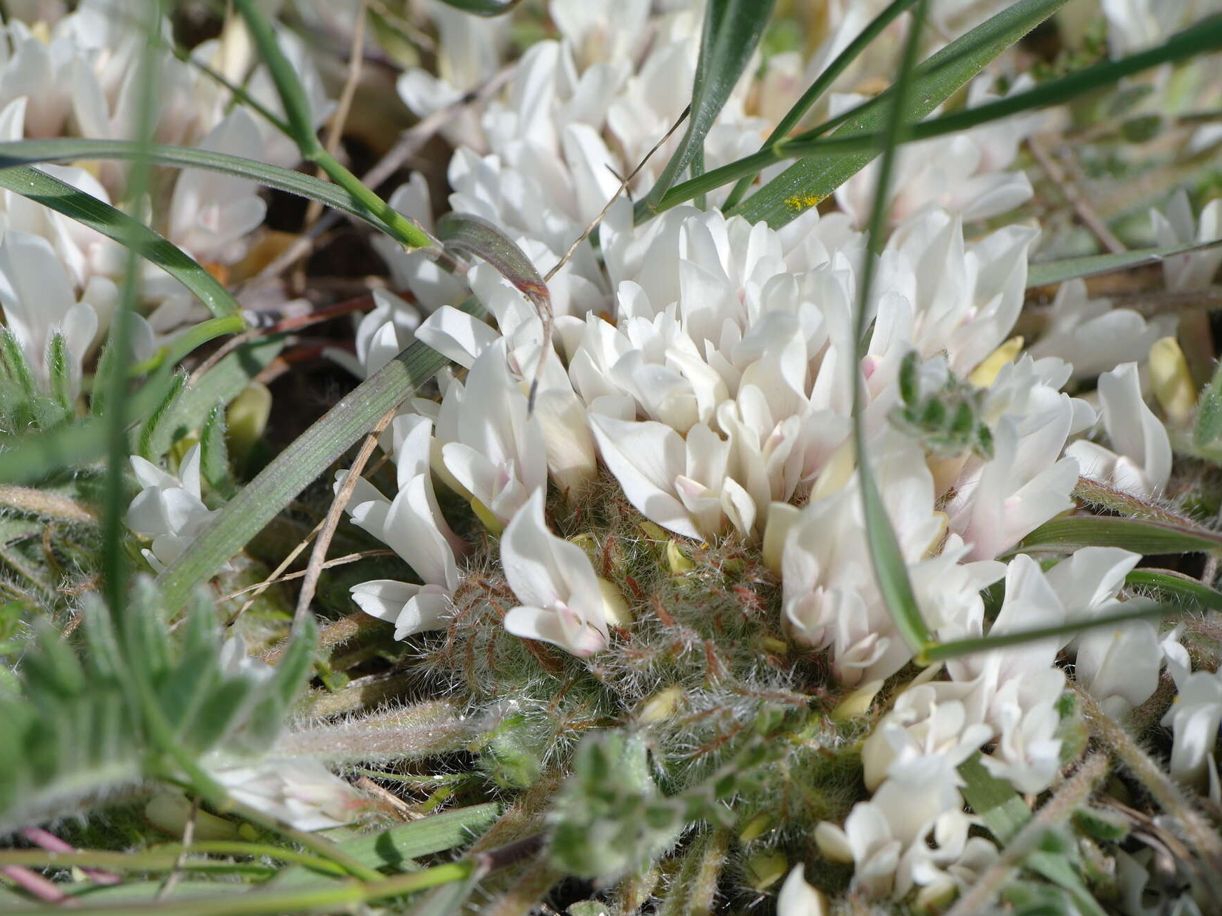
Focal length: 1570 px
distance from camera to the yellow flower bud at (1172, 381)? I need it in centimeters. 21.0 centimeters
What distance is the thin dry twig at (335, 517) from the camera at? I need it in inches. 7.5 inches
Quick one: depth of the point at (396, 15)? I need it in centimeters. 26.8 centimeters
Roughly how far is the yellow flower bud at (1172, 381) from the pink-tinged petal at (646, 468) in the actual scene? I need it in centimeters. 7.8 centimeters
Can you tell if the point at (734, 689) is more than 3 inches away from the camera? yes
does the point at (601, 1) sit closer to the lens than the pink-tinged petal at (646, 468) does no
